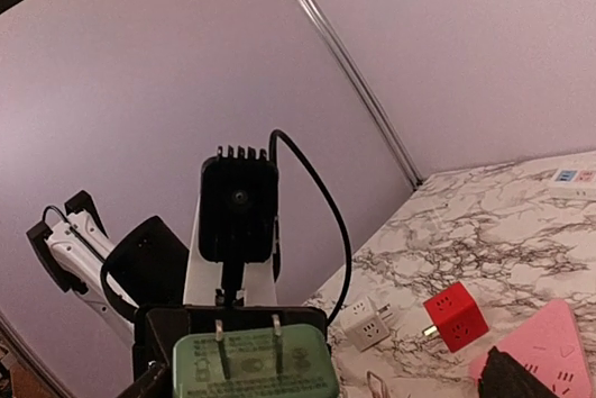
To give the pink triangular socket block at (547,345) more sideways clearance from the red cube socket, which way should the pink triangular socket block at (547,345) be slid in the image, right or left? Answer in JSON.
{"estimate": "right"}
Is it accurate to tell a viewer of this photo that the pink triangular socket block at (547,345) sits on the left side of the red cube socket? Answer in JSON.
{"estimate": "no"}
